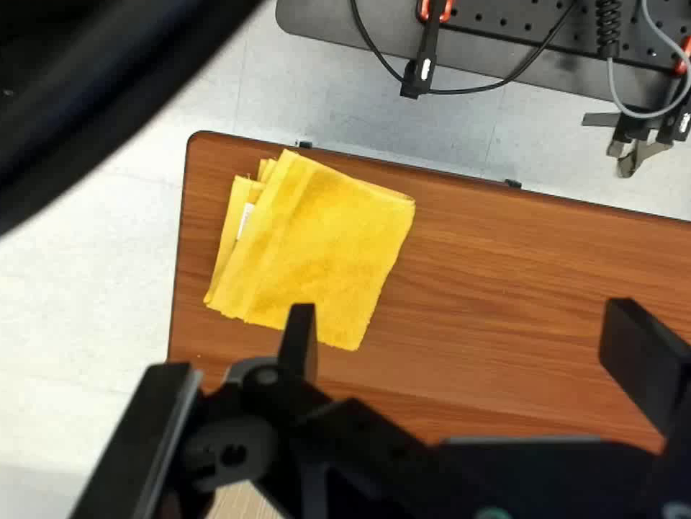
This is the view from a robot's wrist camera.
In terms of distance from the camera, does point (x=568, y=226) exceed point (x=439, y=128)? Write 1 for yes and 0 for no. 0
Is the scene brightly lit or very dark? Brightly lit
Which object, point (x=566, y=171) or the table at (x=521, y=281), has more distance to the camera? point (x=566, y=171)
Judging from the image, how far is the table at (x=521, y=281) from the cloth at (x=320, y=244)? 21.4 centimetres
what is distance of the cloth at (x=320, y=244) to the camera 52.3 centimetres
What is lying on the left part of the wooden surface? It is a folded yellow cloth.
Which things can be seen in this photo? Yellow cloth, wooden tabletop, black gripper, cables, perforated dark panel, pale floor
